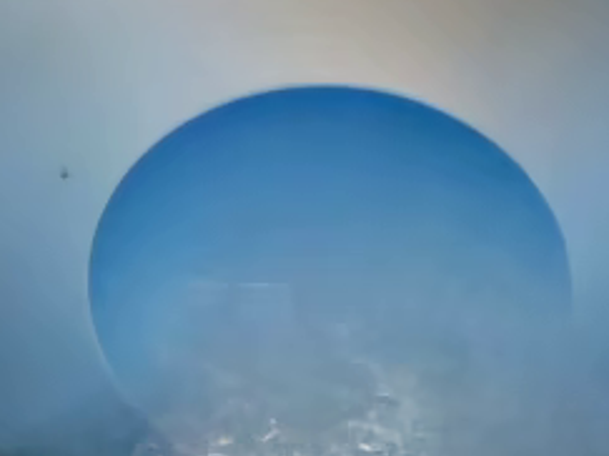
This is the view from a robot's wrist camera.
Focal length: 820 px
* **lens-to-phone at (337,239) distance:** 0.07 m
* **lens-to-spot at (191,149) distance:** 0.07 m
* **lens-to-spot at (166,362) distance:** 0.08 m
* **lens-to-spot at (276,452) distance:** 0.08 m
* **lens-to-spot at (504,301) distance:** 0.07 m
